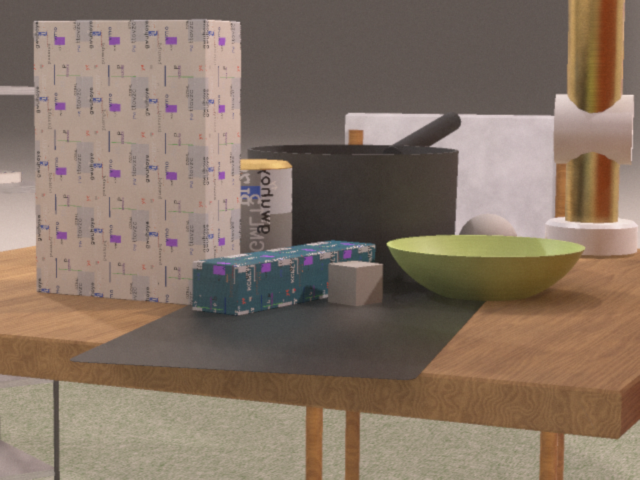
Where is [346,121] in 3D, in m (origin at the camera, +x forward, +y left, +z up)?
(2.841, -0.049, 0.218)

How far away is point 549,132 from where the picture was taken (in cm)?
277.4

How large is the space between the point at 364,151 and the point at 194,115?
367 millimetres

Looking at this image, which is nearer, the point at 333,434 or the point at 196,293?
the point at 196,293

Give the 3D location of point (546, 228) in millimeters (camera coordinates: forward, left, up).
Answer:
(1620, -238, 12)

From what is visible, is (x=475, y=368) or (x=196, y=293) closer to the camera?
(x=475, y=368)

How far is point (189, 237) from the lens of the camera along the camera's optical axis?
48.51 inches

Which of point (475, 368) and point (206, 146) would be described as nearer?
point (475, 368)

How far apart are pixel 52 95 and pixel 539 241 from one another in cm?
44.3

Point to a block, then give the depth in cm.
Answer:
(355,283), 124.1 cm

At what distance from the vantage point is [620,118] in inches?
61.89

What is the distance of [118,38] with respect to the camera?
1244mm

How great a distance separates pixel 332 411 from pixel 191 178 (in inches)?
120.27

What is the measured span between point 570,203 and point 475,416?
2.254ft

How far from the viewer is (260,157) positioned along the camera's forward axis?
1.41 metres

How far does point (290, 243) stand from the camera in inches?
52.48

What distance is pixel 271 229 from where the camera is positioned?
51.50 inches

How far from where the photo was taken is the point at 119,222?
1260 millimetres
